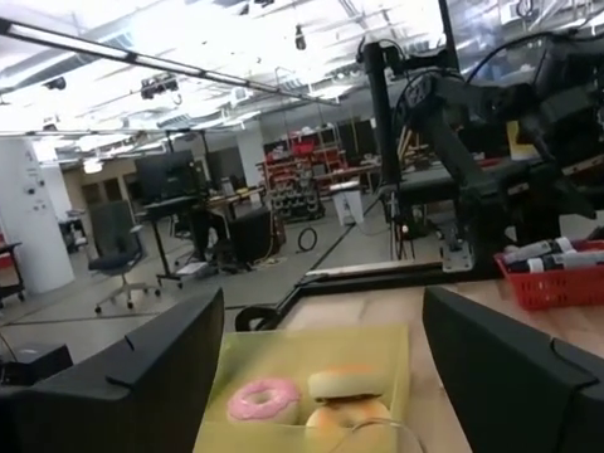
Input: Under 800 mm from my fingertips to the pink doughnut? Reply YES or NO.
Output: YES
